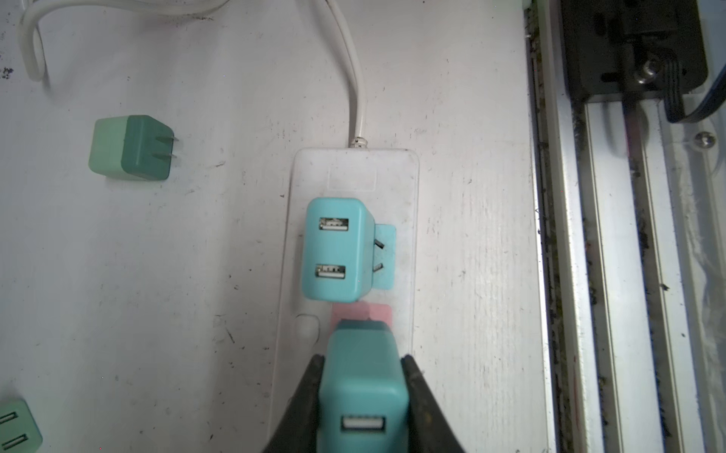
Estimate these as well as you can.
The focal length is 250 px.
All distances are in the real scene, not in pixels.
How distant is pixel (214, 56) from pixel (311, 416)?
about 25.6 cm

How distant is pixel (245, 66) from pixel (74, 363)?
about 25.7 cm

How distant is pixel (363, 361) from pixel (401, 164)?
about 10.4 cm

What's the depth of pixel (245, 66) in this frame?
about 20.9 cm

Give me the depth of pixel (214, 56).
about 21.5 cm

